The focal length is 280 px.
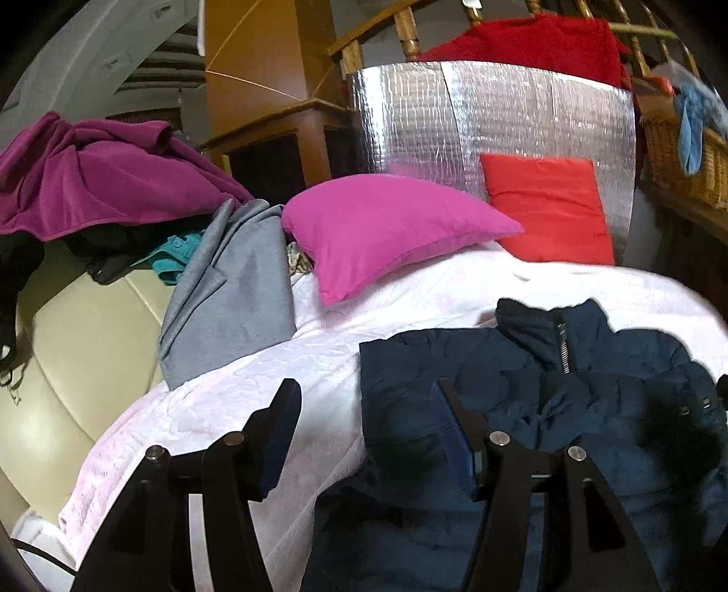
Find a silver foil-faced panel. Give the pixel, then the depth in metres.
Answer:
(455, 119), 0.688 metres

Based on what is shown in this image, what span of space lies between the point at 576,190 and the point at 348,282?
751 mm

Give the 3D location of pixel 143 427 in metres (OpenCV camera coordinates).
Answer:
(-0.330, 0.173, 0.293)

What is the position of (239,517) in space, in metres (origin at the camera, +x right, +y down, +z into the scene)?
(-0.028, 0.046, 0.045)

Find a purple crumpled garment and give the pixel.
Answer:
(91,178)

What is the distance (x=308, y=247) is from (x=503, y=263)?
0.375 m

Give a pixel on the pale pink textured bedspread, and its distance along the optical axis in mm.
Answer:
(228, 401), 341 mm

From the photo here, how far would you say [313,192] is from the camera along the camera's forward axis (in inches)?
19.32

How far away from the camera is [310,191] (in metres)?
0.499

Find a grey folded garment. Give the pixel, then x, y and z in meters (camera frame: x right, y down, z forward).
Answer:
(232,292), at (-0.235, -0.035, 0.462)

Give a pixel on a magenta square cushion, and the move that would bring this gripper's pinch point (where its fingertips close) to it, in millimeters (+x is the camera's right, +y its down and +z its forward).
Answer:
[387,228], offset (35, -159, 273)

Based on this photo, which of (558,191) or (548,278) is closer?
(548,278)

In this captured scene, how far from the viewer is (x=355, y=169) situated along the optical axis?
0.871 meters

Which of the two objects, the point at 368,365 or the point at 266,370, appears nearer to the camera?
the point at 368,365

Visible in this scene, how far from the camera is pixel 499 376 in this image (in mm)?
258

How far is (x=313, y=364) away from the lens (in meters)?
0.388

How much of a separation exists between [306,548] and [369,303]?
39.1 cm

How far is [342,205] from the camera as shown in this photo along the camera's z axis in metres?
0.435

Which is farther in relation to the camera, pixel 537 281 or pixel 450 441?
pixel 537 281

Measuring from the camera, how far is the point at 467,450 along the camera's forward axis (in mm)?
70

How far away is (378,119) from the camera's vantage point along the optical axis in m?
0.753

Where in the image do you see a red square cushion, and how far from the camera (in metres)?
[546,210], 0.615 metres

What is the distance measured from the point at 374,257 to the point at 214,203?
384 millimetres
